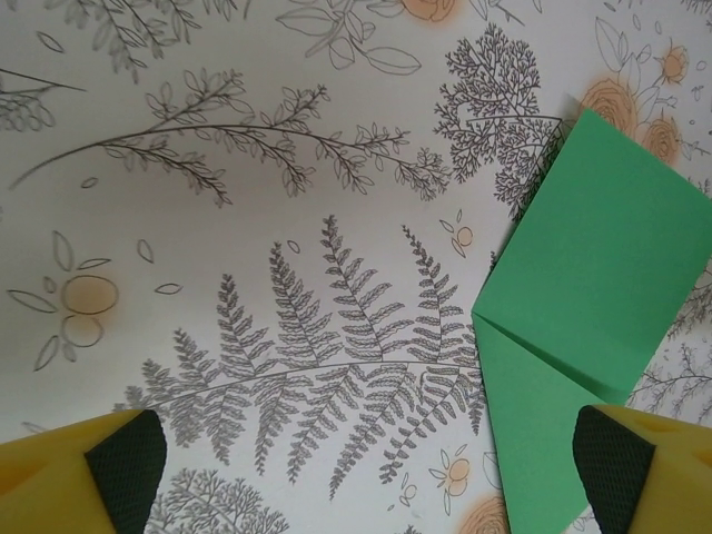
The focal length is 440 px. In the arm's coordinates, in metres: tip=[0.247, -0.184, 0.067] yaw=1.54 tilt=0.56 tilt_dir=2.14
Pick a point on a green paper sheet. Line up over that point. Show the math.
Green paper sheet: pixel (606, 255)
Where the gripper would land: (288, 351)
Offset right in the image ≈ 0.138 m
Offset up in the image ≈ 0.024 m
Image right, in the arm's axes = (cos(yaw), sin(yaw)) = (cos(1.54), sin(1.54)) = (0.031, 1.000)
Image up, in the arm's axes = (-sin(yaw), cos(yaw)) = (-1.000, 0.031)
Move = offset right * image right + offset up * image up = 0.138 * (0.031, 1.000) + 0.024 * (-1.000, 0.031) = (-0.020, 0.139) m
Target = tip + move = (0.247, -0.184) + (-0.020, 0.139) = (0.227, -0.045) m
Length of the move = sqrt((-0.020)^2 + 0.139^2) = 0.140 m
Lined up before the move (within 0.02 m)? 0.140 >= 0.02, so no
